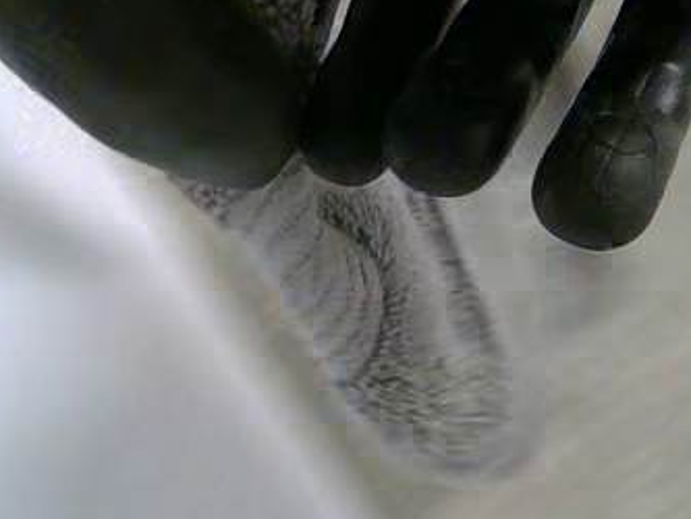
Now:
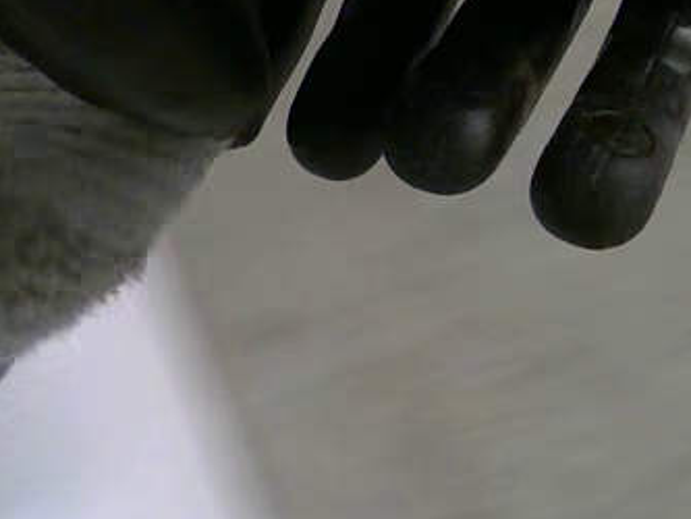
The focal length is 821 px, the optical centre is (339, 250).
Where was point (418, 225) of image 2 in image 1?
[565, 341]
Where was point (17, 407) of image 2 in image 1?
out of view
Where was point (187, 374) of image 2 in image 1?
out of view
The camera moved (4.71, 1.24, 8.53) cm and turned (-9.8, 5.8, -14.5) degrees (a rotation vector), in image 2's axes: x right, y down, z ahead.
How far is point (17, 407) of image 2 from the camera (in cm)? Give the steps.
Same point in image 1: out of view, so can't triangulate
Depth ≈ 48.4 cm
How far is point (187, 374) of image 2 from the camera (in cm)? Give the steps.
Same point in image 1: out of view, so can't triangulate
Depth ≈ 62.1 cm
